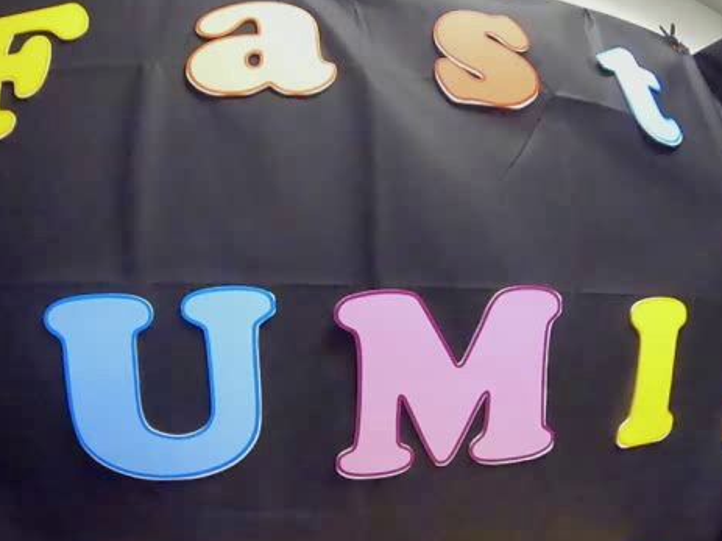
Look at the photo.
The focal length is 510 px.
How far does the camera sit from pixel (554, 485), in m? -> 0.729
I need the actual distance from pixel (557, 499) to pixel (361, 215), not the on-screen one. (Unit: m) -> 0.626
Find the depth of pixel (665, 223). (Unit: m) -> 0.821
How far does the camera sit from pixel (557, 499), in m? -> 0.730
